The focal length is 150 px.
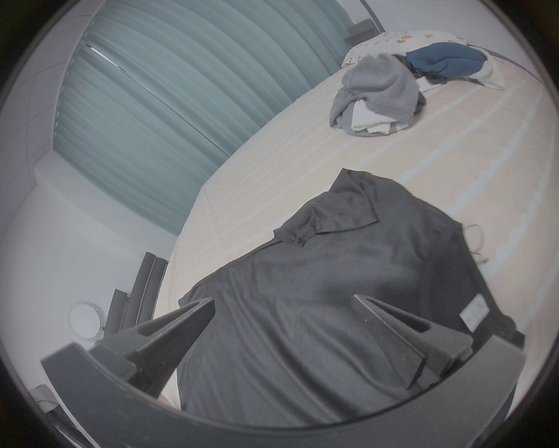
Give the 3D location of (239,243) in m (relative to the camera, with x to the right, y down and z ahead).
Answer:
(-0.095, 0.047, 0.350)

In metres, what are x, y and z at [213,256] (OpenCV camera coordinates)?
(-0.189, 0.093, 0.408)

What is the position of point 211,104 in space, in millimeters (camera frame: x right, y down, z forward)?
(-582, -1016, 1012)

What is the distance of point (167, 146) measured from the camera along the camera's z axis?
47.27 inches

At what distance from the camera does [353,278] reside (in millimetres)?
153

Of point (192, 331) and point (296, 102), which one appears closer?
point (192, 331)

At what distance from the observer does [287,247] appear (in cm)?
24.1

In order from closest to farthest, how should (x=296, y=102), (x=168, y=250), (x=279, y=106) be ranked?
(x=296, y=102)
(x=279, y=106)
(x=168, y=250)

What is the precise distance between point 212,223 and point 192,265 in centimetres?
17.3

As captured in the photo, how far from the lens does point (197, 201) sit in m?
1.087

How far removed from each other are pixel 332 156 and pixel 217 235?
1.312ft

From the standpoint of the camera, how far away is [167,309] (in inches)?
18.83

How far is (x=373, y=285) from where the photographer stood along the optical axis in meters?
0.136

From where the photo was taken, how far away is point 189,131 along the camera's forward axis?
3.751 ft

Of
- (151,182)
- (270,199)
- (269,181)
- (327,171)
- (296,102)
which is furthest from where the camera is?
(151,182)

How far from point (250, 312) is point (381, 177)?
0.279 meters

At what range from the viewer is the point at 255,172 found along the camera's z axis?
53.3 centimetres

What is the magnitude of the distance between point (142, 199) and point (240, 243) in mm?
2193

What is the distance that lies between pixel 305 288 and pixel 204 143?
1554 millimetres

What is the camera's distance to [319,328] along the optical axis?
146 mm

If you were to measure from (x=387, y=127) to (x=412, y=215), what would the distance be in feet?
0.628

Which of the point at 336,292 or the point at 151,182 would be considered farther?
the point at 151,182

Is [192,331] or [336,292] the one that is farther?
[336,292]
